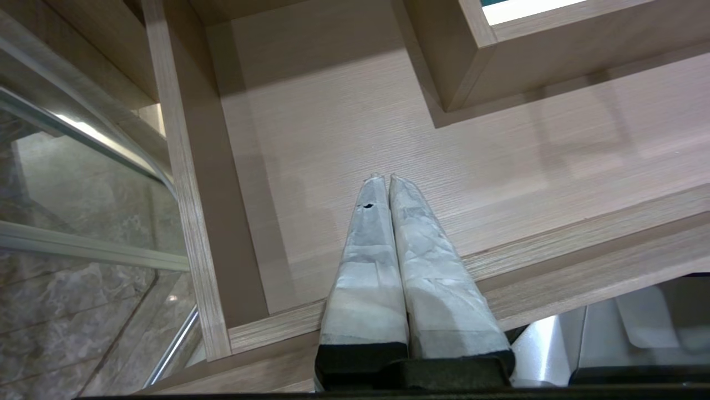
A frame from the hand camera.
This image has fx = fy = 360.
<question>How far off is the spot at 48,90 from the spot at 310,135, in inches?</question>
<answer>9.6 inches.</answer>
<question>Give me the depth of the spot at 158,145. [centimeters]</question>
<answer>47.2 centimeters.</answer>
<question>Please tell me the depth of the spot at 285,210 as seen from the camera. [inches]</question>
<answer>15.2 inches.</answer>
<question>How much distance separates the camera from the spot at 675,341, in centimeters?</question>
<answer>37.5 centimeters.</answer>
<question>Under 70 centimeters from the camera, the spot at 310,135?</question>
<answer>Yes.</answer>
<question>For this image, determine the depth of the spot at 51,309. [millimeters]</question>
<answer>583 millimeters.</answer>
